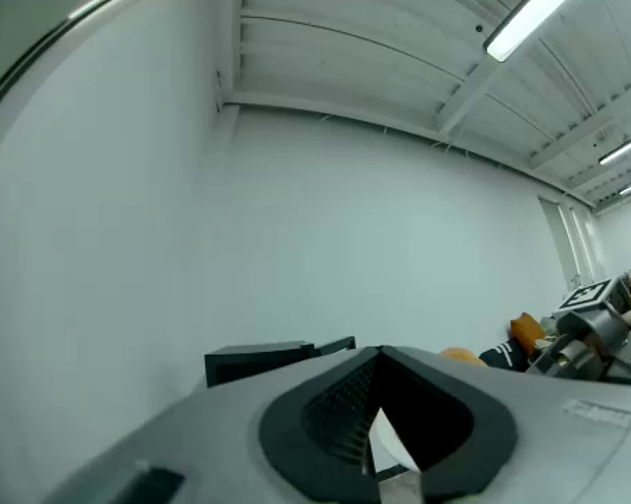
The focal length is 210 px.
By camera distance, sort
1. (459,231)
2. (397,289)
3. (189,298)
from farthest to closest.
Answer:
(459,231)
(397,289)
(189,298)

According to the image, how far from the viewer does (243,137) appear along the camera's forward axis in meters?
1.45

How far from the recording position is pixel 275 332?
110.1 centimetres

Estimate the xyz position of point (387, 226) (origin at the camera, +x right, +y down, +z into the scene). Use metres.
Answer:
(0.492, -0.176, 1.388)

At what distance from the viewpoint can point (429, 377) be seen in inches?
2.70

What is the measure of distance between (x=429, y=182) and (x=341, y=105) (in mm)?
976

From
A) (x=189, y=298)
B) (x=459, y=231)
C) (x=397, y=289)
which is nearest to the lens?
(x=189, y=298)

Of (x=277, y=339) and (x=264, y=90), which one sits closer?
(x=277, y=339)

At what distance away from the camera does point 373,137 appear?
5.368ft

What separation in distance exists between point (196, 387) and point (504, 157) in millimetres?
3421

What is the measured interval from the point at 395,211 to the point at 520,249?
154.3 cm

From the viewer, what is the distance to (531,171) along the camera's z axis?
1788mm

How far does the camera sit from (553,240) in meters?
1.70

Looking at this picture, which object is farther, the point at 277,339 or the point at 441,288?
the point at 441,288

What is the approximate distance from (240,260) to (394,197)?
113.4 cm

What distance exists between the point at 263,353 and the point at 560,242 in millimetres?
3821

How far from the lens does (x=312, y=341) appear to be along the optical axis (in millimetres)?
1112

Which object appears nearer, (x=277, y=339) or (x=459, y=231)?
(x=277, y=339)

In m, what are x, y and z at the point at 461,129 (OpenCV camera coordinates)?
(1.357, -1.228, 1.541)

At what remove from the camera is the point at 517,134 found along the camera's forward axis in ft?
4.88

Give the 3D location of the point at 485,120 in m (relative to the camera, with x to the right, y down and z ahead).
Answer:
(1.625, -1.359, 1.451)

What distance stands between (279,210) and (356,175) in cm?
62.5

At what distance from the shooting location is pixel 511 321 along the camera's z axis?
1226 mm
